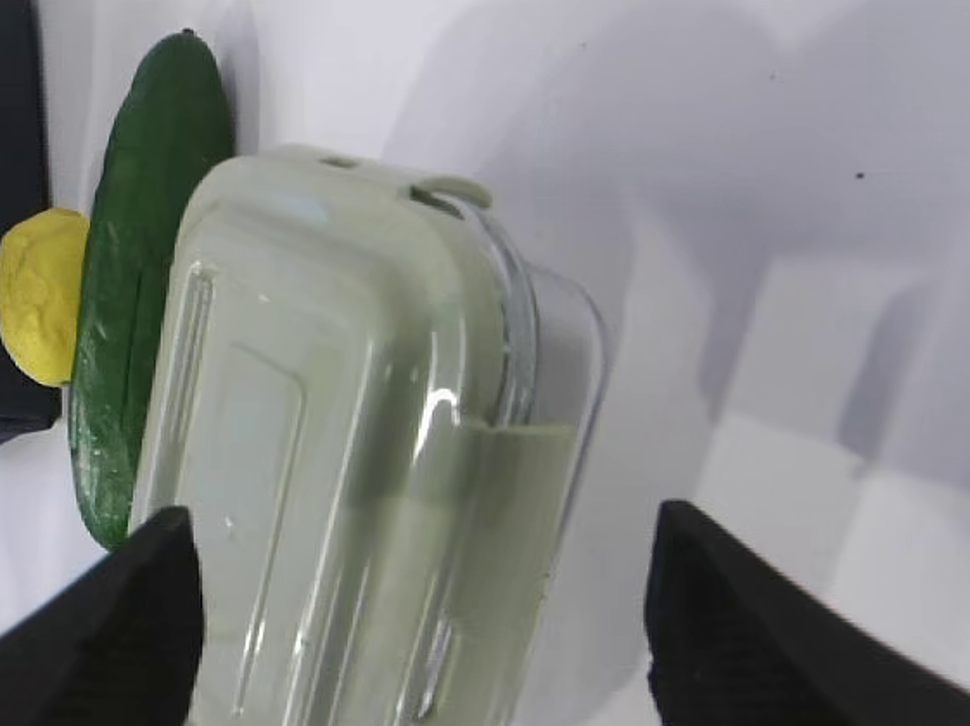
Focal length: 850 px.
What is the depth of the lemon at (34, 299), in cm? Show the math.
Actual span ≈ 6.4 cm
Edge pixels: (26, 375), (45, 212)
Span in pixels = √((45 - 26)² + (375 - 212)²) = 164 px
Distance from the camera = focal length × actual span / span in pixels = 850 × 6.4 / 164 = 33.2 cm
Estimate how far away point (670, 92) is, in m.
0.167
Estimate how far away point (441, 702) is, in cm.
14.6
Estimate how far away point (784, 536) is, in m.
0.151
